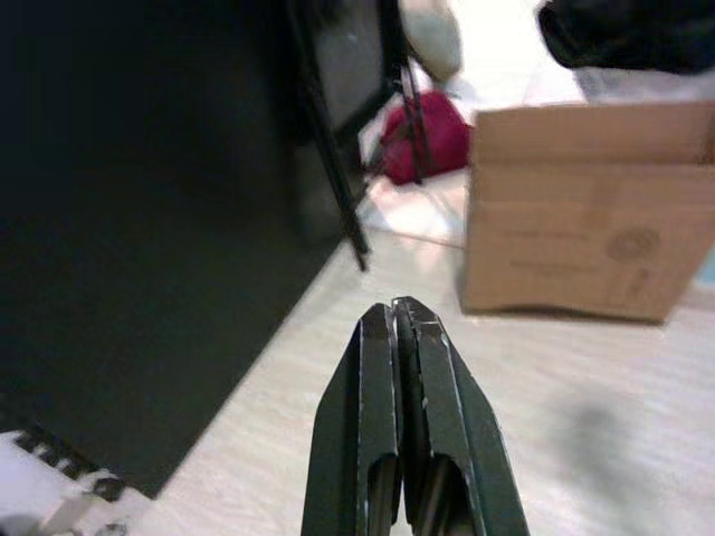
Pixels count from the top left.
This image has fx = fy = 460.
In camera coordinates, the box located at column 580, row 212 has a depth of 31 inches.
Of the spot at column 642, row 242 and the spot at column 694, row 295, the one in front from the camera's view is the spot at column 642, row 242.
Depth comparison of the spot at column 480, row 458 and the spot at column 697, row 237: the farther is the spot at column 697, row 237.
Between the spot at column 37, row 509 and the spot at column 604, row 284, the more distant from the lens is the spot at column 604, row 284.
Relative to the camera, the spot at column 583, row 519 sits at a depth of 29 inches.
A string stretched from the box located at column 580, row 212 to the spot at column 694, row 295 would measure 16 inches.
